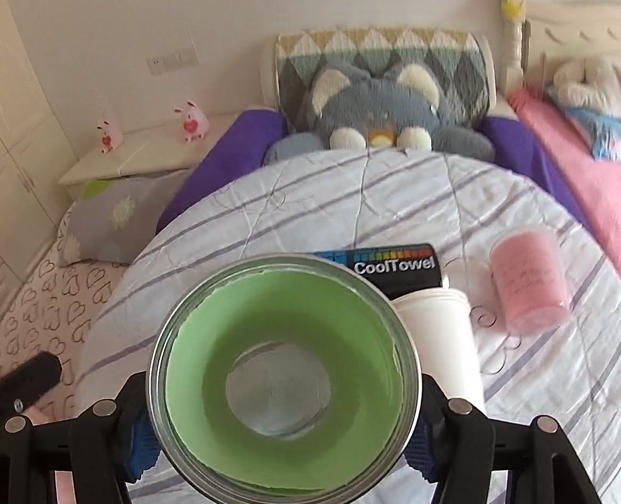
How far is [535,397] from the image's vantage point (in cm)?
18.4

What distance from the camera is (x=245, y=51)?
3.557 ft

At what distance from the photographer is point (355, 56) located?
87.4 cm

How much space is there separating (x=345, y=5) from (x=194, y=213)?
0.987 meters

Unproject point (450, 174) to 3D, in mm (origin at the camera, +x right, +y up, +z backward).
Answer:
(177, 97, -382)

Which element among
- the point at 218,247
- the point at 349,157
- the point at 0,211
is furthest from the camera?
the point at 0,211

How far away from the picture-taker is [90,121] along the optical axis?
1.408 meters

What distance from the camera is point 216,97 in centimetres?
124.4

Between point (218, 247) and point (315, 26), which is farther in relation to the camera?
point (315, 26)

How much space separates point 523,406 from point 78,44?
6.304ft

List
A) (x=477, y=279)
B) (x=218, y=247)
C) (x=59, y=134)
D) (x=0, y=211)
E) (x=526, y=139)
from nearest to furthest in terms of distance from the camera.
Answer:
(x=477, y=279), (x=218, y=247), (x=526, y=139), (x=0, y=211), (x=59, y=134)

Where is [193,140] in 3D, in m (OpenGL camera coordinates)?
(-0.442, 0.433, -1.168)

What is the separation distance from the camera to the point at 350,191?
0.382m

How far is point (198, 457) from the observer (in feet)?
0.236

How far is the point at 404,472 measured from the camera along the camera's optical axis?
171 mm

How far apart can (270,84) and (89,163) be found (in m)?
0.985

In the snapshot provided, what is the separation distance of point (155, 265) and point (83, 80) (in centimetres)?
160.6

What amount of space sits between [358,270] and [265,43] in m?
1.171

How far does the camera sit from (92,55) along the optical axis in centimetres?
112.8

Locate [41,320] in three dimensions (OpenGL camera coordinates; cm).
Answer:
(-94.9, -24.3, -86.6)

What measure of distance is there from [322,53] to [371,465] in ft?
3.495

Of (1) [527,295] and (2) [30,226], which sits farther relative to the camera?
(2) [30,226]
